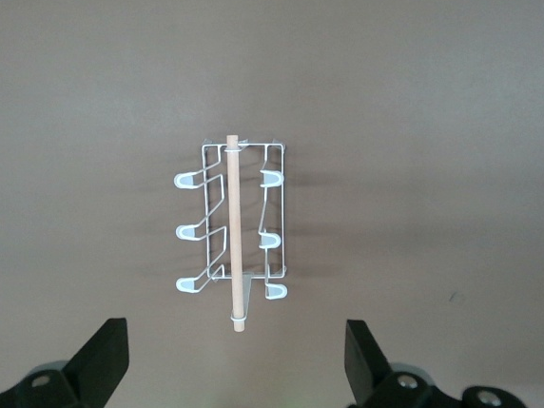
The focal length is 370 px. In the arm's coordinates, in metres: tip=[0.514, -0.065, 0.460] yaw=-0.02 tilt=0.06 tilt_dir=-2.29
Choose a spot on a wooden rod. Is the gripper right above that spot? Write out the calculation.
Wooden rod: at (232, 139)
Going straight down, the gripper lands at: (264, 203)
Offset right in the picture ≈ -0.031 m
Offset up in the picture ≈ 0.100 m
Picture right, in the arm's axes = (cos(yaw), sin(yaw)) = (cos(-0.02), sin(-0.02)) = (1.000, -0.020)
Picture up, in the arm's axes = (-sin(yaw), cos(yaw)) = (0.020, 1.000)
Move = offset right × picture right + offset up × picture up = -0.031 × (1.000, -0.020) + 0.100 × (0.020, 1.000) = (-0.029, 0.101) m
Goal = tip + move = (0.514, -0.065) + (-0.029, 0.101) = (0.485, 0.036) m
Length of the move = √((-0.029)² + 0.101²) = 0.105 m
Lined up (within 0.02 m)? 0.105 ≥ 0.02, so no
